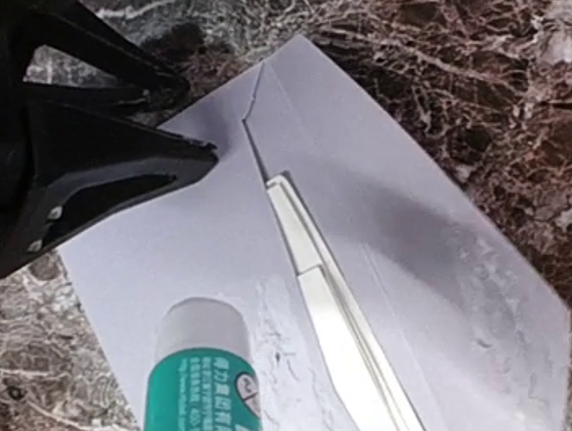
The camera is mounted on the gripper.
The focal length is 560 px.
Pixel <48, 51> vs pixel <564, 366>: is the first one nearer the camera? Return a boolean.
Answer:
False
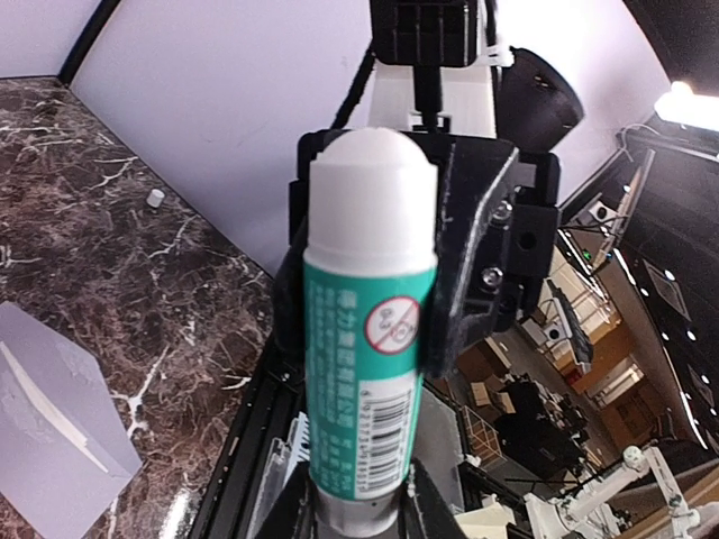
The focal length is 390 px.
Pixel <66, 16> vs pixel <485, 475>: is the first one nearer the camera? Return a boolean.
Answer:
True
